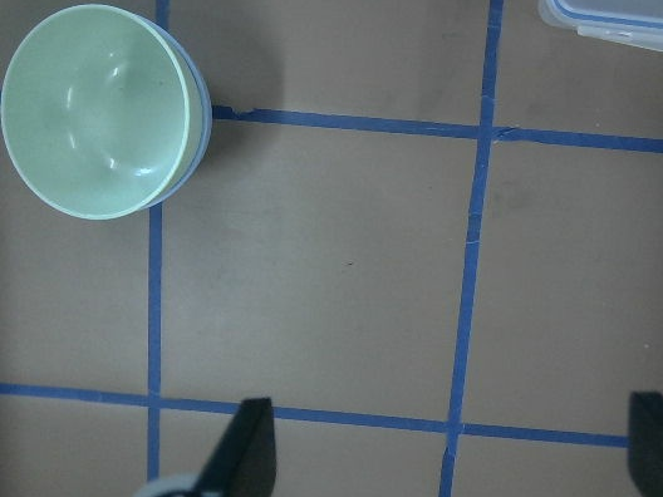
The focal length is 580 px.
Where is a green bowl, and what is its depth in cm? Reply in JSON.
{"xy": [104, 109], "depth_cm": 43.5}
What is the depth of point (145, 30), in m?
0.395
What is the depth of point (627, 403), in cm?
46.4
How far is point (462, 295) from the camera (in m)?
0.457
